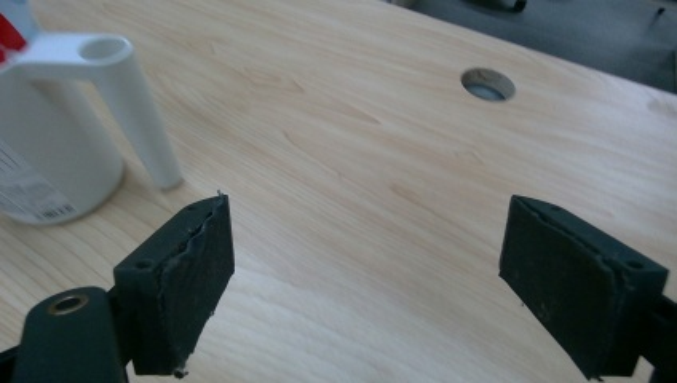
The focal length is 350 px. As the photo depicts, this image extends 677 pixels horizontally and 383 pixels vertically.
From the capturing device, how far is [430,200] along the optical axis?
0.236 meters

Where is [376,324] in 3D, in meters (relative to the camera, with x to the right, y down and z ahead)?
(0.021, 0.071, 0.186)

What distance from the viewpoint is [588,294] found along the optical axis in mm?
68

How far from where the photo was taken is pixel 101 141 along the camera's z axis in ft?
0.687

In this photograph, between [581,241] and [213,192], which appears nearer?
[581,241]

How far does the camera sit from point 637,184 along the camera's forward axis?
0.839 ft

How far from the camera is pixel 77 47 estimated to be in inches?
5.98

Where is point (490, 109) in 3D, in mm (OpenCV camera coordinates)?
(132, -71, 295)

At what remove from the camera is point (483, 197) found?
0.240m

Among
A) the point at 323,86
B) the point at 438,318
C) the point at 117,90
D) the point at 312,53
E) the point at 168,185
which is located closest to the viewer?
the point at 117,90

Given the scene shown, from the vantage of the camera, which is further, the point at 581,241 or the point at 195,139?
the point at 195,139

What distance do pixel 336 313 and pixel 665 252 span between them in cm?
21.7

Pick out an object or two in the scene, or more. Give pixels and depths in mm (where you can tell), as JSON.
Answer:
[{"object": "cup", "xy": [48, 160], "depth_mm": 180}, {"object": "tube", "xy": [8, 37]}]

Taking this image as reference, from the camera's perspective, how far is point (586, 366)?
70 mm

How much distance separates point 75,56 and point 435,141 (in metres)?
0.225

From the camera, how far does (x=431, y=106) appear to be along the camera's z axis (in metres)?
0.293

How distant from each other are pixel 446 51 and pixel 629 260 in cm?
32.2

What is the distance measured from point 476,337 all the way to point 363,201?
0.103m
